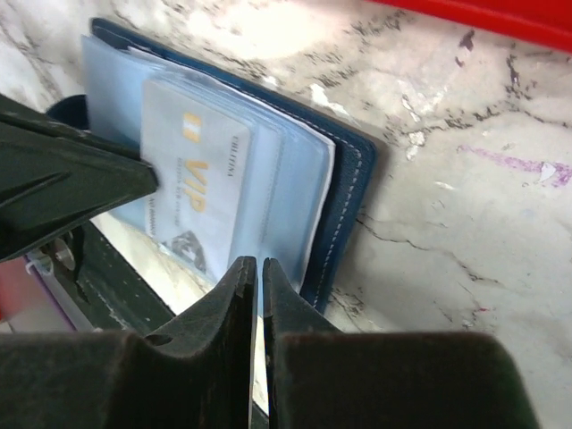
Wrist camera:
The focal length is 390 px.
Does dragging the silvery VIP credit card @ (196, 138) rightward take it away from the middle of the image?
No
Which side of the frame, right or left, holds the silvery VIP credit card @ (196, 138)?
Left
